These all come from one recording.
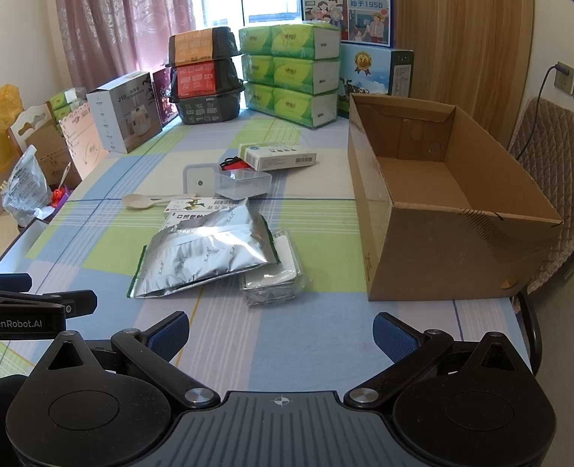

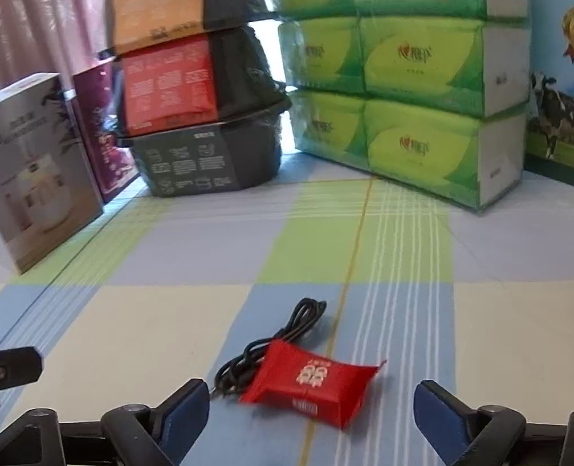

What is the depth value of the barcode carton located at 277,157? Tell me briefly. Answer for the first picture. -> Somewhere near 17.7 inches.
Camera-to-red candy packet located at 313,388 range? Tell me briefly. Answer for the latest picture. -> Maybe 7.8 inches.
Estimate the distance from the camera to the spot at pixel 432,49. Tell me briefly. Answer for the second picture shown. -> Around 12.2 inches.
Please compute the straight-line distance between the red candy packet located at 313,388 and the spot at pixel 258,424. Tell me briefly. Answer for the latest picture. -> Somewhere around 1.6 inches.
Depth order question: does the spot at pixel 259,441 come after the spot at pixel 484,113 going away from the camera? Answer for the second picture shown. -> No
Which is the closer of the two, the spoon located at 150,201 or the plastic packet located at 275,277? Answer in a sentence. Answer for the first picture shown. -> It looks like the plastic packet is nearer.
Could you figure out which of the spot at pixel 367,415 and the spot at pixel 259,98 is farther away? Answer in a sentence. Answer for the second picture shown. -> The spot at pixel 259,98 is deeper.
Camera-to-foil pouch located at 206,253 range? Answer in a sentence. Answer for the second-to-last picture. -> It's about 11.4 inches away.
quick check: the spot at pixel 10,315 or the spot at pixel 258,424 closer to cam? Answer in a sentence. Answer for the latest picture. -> The spot at pixel 258,424 is closest.
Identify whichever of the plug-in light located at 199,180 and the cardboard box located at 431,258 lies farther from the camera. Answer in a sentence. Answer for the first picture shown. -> I think the plug-in light.
